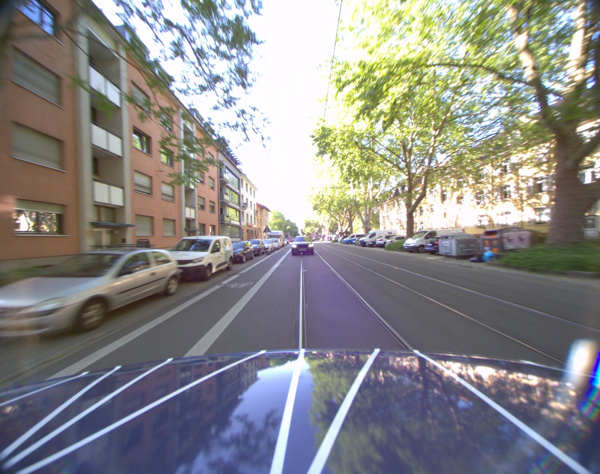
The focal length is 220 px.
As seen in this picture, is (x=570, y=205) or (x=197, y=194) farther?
(x=197, y=194)

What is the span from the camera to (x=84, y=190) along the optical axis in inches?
425

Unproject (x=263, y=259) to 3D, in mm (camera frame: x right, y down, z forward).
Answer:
(-2935, 1833, 17847)

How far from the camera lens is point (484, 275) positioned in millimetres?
8632

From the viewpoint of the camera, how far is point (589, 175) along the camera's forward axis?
58.4 feet

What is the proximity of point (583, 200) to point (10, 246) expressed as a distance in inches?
860

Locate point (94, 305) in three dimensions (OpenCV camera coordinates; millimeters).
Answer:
(-3759, 1253, 4072)

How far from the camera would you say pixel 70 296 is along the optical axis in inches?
153

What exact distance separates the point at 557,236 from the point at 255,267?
1425 cm

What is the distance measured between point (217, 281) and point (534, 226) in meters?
29.0

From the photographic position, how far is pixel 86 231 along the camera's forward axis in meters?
10.8

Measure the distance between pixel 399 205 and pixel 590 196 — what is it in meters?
43.3

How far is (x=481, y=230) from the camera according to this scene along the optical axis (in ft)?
90.5

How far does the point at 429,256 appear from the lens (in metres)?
16.0

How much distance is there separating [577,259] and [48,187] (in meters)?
20.3

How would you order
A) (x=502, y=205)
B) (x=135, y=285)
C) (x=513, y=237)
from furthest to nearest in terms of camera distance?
1. (x=502, y=205)
2. (x=513, y=237)
3. (x=135, y=285)

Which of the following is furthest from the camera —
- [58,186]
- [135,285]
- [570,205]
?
[58,186]

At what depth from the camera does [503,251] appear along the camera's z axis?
1099 centimetres

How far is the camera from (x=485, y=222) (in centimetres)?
2947

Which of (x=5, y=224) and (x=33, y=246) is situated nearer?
(x=5, y=224)

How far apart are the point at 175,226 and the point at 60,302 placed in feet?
54.5

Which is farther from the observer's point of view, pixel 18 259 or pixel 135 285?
pixel 18 259

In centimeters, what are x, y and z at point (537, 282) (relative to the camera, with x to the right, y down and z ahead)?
(811, 156, 739)
